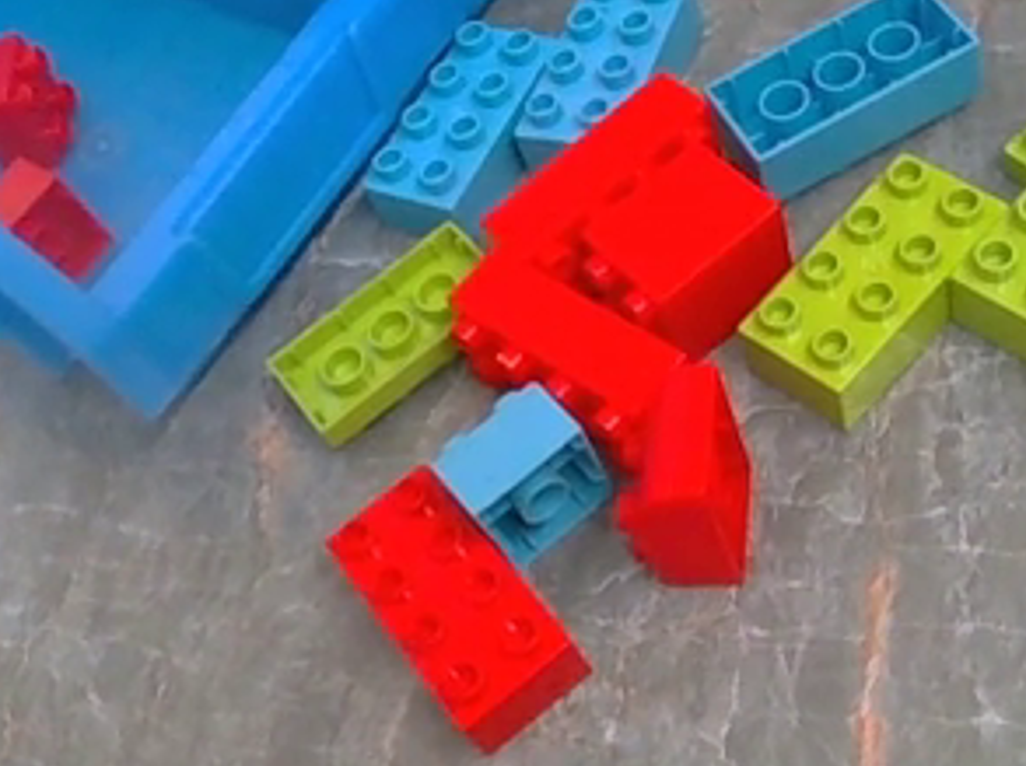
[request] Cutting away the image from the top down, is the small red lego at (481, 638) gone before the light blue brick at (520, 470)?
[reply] no
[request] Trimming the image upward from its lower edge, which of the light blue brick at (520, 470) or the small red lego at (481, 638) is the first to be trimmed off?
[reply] the small red lego
